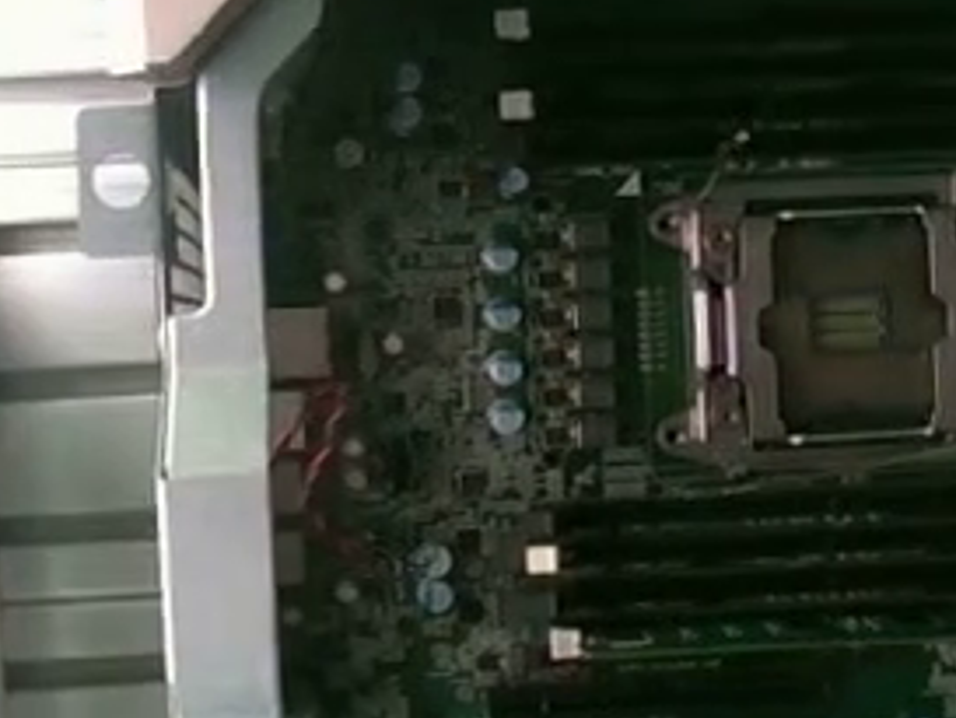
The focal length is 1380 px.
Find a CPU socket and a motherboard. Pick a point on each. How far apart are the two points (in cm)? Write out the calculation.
CPU socket: pixel (845, 295), depth ~ 36.1 cm
Motherboard: pixel (824, 408), depth ~ 36.1 cm
Difference across the image ~ 3.0 cm
Depth difference = 36.1 - 36.1 = 0.0 cm
Straight-line distance = sqrt(difference across the image**2 + depth difference**2) = sqrt(3.0**2 + 0.0**2) = 3.0 cm
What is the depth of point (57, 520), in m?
0.377
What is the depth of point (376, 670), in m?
0.362
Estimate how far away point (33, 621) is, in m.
0.378
